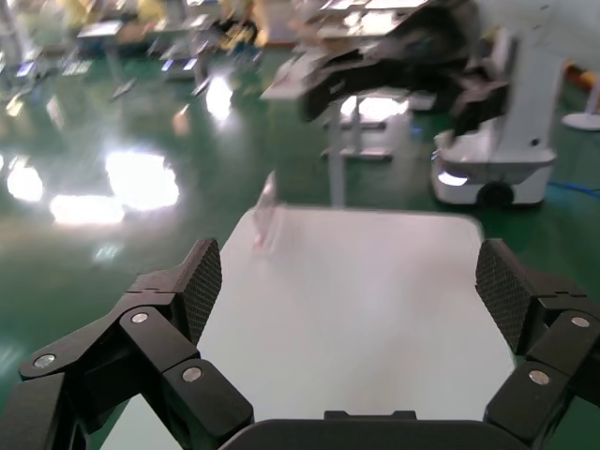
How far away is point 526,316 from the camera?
11.7 cm

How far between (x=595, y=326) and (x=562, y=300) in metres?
0.02

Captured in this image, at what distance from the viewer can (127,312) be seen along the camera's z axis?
0.11m

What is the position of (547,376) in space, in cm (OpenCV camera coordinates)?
(5.1, 3.1, 8.1)

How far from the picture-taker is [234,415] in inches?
3.04

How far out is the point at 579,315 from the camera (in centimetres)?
10.1

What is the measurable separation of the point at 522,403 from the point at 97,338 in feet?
0.32

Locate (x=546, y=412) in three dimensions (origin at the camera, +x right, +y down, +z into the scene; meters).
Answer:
(0.046, 0.035, 0.072)

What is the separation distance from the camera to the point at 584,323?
3.84 inches

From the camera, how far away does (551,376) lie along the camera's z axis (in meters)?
0.08

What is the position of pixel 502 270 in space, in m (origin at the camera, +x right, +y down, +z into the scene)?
(0.069, 0.015, 0.134)

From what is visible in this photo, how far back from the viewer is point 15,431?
0.08 metres

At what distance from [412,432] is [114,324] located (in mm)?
80

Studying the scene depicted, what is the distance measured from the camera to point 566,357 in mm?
87

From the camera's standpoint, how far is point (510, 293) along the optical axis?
0.423ft
